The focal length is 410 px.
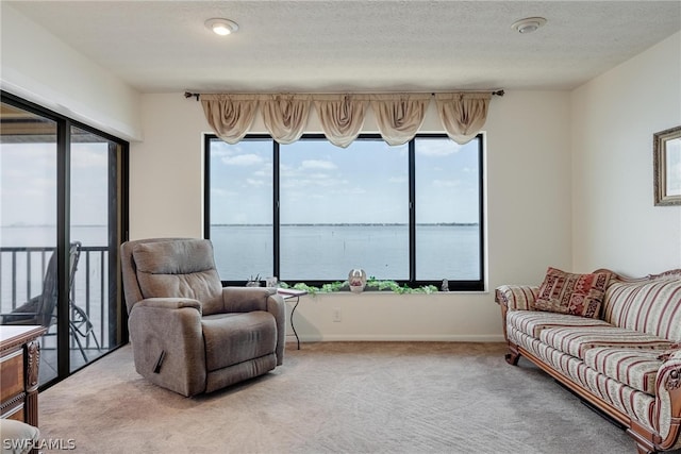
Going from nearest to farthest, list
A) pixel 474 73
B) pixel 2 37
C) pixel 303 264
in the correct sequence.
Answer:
1. pixel 2 37
2. pixel 474 73
3. pixel 303 264

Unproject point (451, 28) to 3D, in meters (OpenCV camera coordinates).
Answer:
(0.75, -1.34, 2.77)

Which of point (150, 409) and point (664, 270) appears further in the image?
point (664, 270)

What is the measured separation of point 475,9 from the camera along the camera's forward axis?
8.28 ft

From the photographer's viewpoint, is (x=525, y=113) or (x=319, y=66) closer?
(x=319, y=66)

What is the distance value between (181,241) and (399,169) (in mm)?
2305

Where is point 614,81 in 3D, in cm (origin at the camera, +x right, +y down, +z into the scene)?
(236, -126, 354)

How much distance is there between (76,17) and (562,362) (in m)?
3.78

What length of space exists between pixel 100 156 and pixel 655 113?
4.60 m

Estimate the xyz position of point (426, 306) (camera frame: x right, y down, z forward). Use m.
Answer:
(0.87, 0.81, 4.16)

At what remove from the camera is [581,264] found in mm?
4031

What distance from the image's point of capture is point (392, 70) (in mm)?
3551

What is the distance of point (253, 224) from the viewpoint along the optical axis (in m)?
4.38

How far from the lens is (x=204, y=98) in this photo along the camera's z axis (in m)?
4.09

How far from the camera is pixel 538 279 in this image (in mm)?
4164

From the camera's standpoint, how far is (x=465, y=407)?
2.57 meters

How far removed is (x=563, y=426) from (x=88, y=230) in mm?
3777

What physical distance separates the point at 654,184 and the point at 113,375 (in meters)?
4.37

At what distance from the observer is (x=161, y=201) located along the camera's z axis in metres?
4.18

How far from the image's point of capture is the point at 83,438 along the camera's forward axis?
2.20 m

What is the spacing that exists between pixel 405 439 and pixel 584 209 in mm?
2994

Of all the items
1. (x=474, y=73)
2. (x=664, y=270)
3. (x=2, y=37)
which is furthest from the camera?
(x=474, y=73)
